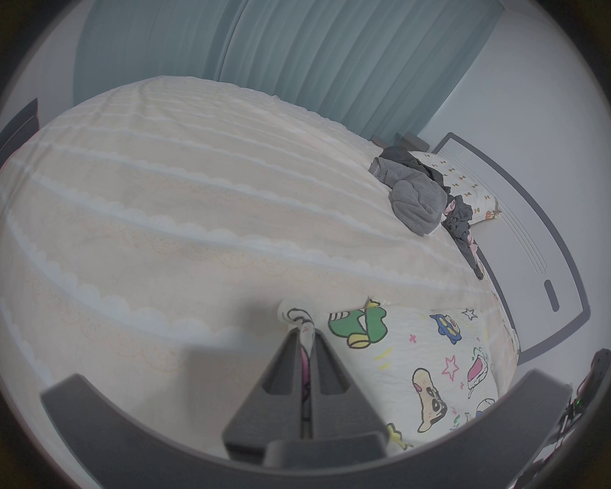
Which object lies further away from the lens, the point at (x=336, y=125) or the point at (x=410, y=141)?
point at (x=410, y=141)

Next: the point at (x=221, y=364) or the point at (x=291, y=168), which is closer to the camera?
point at (x=221, y=364)

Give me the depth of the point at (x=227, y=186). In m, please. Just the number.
0.171

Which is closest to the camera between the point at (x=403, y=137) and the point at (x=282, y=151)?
point at (x=282, y=151)

